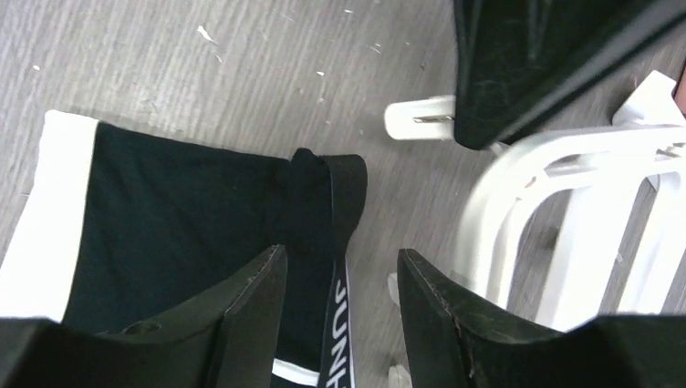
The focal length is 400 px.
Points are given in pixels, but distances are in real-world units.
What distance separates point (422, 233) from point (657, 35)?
0.498 ft

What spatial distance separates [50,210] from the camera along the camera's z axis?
17.7cm

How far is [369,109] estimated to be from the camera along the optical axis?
21.2 centimetres

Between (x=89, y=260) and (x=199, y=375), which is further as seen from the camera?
(x=89, y=260)

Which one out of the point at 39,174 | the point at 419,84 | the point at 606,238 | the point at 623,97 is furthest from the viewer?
the point at 623,97

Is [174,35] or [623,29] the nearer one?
[623,29]

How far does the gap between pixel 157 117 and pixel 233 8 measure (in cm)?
6.3

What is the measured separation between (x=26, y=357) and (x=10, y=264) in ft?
0.611

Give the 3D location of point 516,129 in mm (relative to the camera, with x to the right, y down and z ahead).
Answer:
(54, -20, 122)

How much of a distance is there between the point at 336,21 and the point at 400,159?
79 mm

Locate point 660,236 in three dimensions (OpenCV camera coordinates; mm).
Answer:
(145, 19, 176)

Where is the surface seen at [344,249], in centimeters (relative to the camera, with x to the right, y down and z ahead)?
(0.1, 2.9, 20.7)

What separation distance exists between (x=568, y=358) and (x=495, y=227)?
0.083 meters

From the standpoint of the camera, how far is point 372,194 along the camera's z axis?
0.715 ft

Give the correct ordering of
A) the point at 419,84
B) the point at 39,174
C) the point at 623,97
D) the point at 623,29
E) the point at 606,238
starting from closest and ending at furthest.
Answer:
the point at 623,29, the point at 606,238, the point at 39,174, the point at 419,84, the point at 623,97

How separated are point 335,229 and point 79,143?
0.123 meters

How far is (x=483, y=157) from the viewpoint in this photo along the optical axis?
234 millimetres

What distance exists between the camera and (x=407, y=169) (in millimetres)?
222

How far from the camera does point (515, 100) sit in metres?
0.113

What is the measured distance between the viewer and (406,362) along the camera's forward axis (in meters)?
0.237

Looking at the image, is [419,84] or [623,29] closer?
[623,29]

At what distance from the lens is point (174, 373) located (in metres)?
0.054

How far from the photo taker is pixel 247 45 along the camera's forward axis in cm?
19.3
